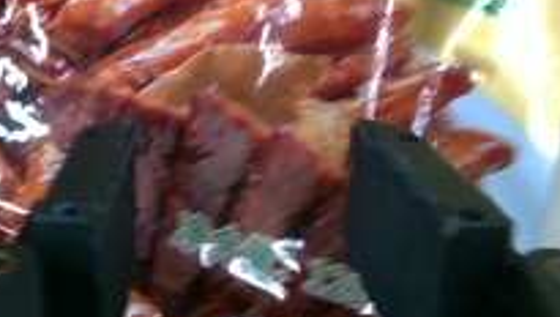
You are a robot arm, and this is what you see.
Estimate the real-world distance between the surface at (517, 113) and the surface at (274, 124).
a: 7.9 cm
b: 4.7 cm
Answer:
b
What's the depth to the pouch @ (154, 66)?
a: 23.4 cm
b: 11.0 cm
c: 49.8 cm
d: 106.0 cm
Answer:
b
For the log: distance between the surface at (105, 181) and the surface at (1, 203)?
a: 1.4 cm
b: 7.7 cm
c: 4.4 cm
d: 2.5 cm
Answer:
c
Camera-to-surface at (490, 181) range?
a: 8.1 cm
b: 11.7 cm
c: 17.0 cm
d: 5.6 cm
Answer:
b
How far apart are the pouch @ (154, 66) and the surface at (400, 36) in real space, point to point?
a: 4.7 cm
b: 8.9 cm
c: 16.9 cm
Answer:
a
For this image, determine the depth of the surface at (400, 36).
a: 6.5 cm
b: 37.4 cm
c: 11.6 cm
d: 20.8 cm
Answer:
c
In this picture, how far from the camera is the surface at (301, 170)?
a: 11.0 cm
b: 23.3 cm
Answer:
a
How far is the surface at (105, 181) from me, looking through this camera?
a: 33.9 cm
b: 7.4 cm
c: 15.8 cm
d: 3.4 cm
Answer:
b
